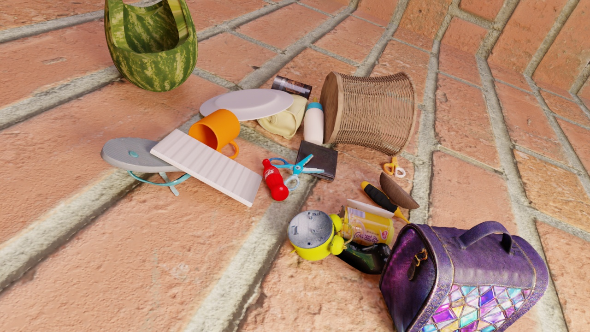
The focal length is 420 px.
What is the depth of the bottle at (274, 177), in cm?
90.7
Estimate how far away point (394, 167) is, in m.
1.139
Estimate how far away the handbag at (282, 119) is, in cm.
112.6
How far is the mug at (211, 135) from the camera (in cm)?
95.1
